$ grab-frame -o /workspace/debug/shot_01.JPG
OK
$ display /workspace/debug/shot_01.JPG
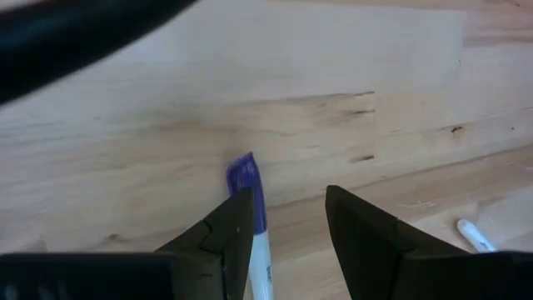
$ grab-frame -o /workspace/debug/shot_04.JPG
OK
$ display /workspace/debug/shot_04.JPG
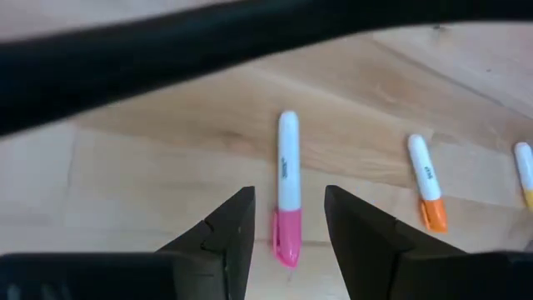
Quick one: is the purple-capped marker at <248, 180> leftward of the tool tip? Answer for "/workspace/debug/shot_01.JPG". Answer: Yes.
